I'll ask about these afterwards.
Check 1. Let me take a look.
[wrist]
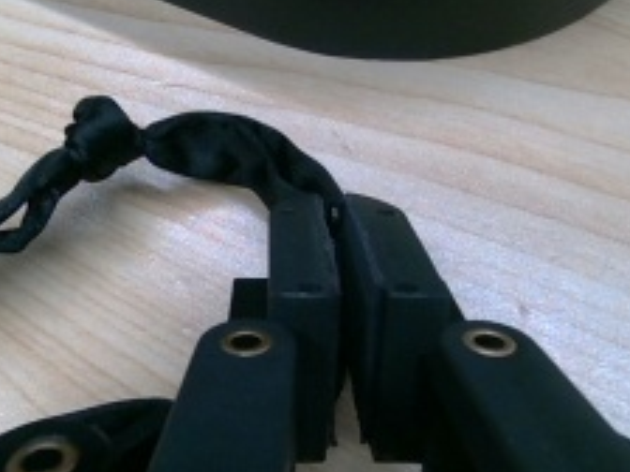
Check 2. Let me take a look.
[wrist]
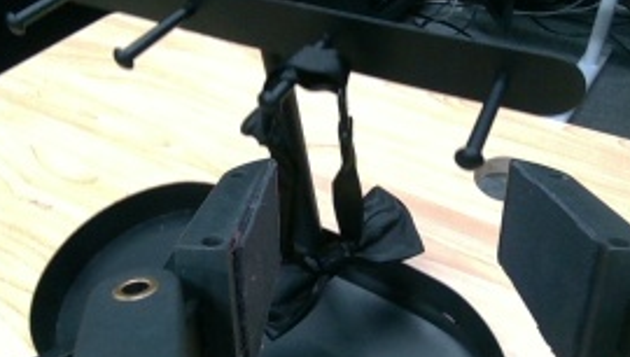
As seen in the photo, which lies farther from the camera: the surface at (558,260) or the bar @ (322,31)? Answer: The bar @ (322,31)
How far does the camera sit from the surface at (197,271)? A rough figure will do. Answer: Roughly 7 cm
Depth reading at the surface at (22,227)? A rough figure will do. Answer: Roughly 41 cm
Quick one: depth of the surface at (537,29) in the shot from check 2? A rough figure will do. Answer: Roughly 172 cm
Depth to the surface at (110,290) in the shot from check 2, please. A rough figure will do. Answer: Roughly 7 cm
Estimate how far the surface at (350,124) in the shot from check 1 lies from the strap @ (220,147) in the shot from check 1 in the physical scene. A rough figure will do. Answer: Roughly 4 cm
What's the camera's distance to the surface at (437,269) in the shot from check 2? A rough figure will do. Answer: Roughly 33 cm
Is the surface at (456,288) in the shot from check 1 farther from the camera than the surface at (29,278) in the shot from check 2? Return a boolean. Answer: False
